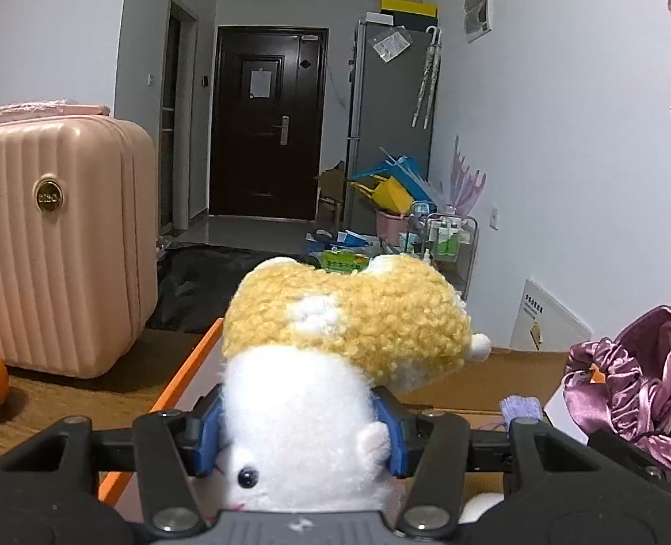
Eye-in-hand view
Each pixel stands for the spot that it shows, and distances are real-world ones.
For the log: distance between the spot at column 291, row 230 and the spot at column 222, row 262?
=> approx 3202 millimetres
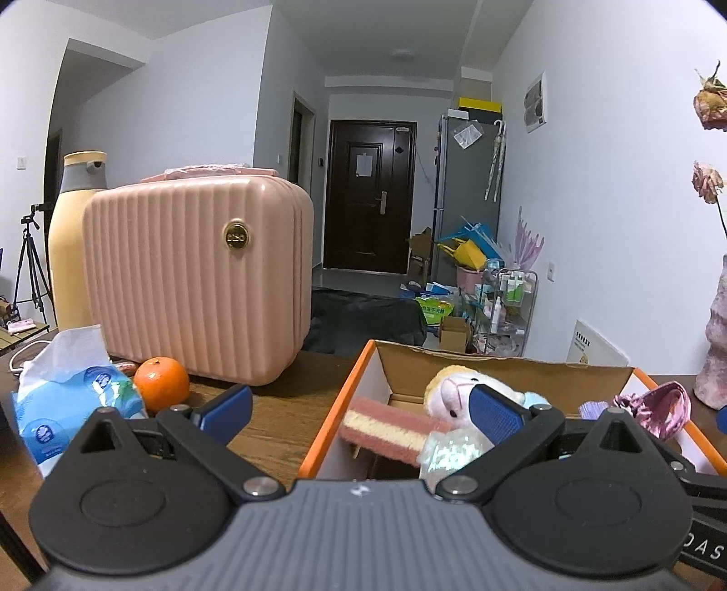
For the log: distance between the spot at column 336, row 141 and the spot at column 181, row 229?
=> approx 4595 millimetres
